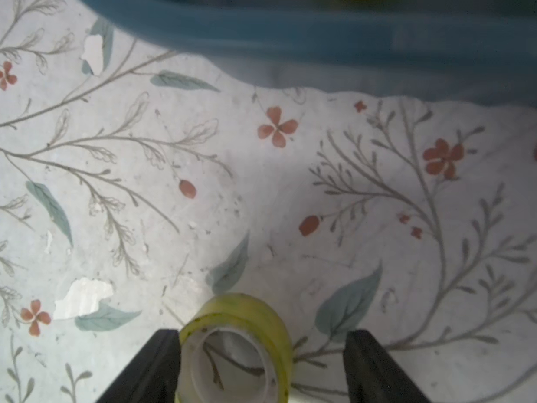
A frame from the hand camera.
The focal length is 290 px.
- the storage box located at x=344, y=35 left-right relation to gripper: right
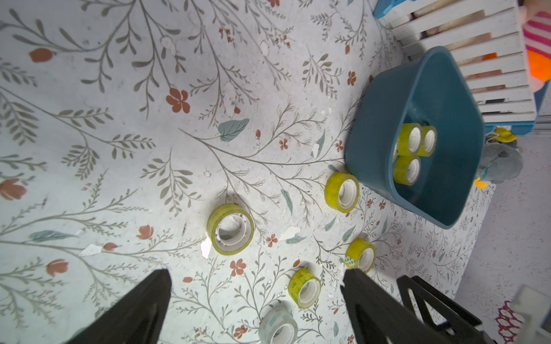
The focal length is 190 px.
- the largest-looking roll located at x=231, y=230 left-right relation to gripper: left
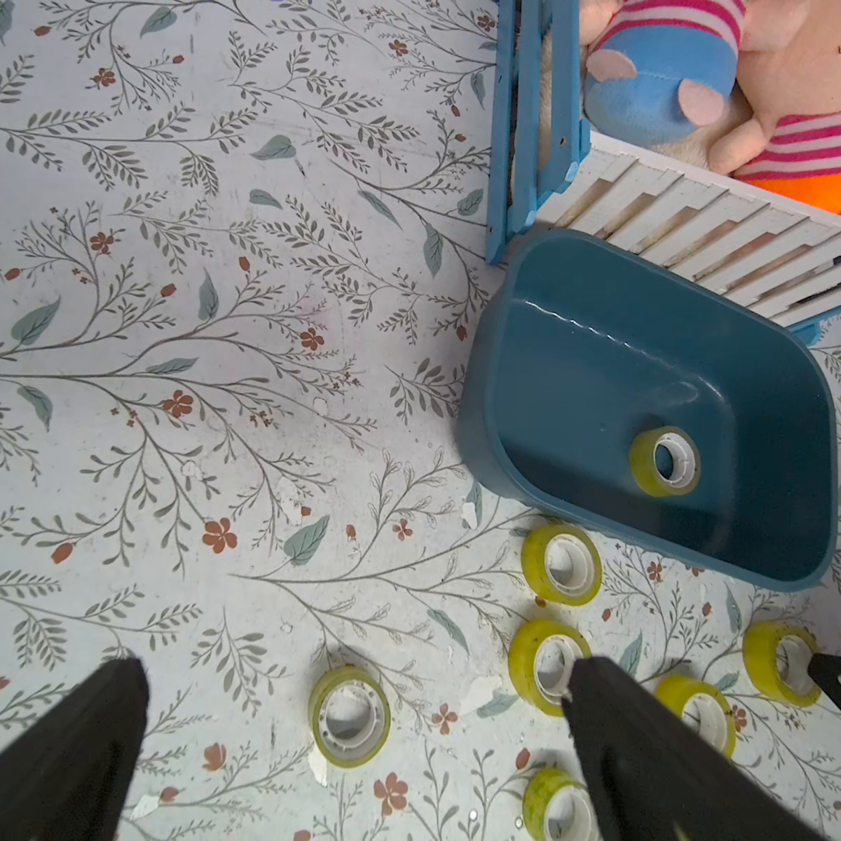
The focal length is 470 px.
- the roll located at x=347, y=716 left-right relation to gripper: left
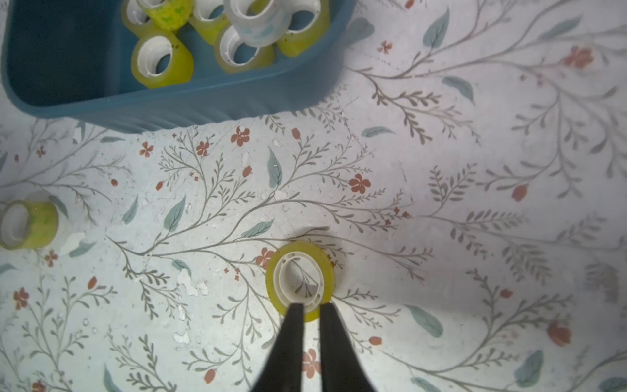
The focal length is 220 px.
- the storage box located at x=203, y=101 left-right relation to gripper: left
